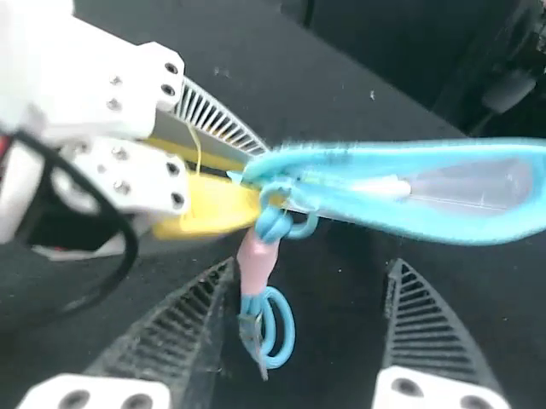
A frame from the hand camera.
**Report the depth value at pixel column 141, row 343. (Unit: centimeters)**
9.3

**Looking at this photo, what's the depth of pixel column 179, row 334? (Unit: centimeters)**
9.7

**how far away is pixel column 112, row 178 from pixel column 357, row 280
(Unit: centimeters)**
19.9

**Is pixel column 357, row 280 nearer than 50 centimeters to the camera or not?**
Yes.

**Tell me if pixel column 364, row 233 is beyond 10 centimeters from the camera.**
Yes.

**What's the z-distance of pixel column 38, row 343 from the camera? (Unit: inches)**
8.0

